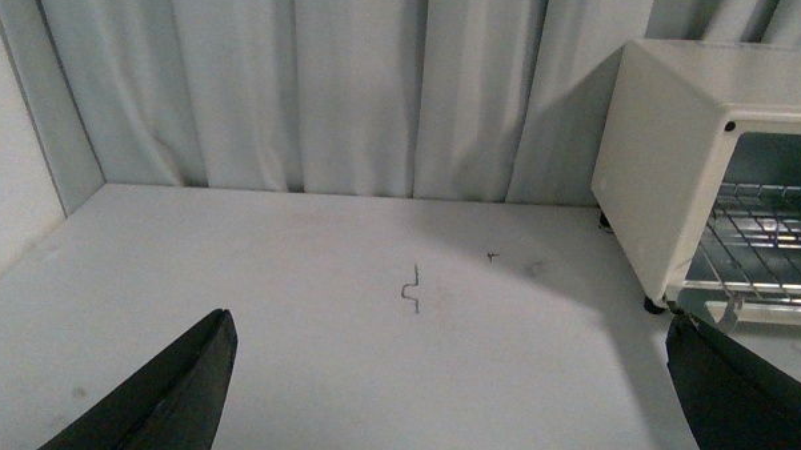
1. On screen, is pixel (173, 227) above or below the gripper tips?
Pixel (173, 227) appears above the gripper tips in the picture.
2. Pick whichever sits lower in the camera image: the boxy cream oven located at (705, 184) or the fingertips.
The fingertips are lower in the camera image.
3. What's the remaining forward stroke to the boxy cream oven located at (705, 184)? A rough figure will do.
0.26 m or so.
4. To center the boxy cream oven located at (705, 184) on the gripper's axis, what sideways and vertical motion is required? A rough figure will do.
You'd move 0.22 m right and 0.11 m down.
